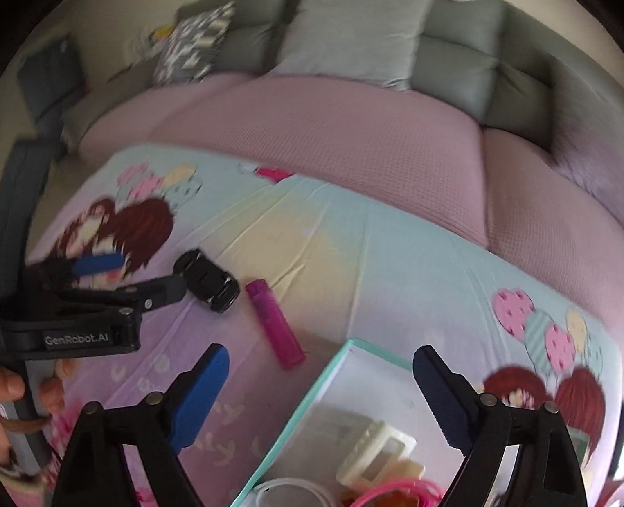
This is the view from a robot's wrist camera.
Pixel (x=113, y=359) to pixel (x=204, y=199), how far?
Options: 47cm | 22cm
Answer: 22cm
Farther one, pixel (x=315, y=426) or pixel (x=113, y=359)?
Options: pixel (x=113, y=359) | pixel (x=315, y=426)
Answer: pixel (x=113, y=359)
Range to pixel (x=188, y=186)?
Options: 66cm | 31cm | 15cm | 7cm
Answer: 31cm
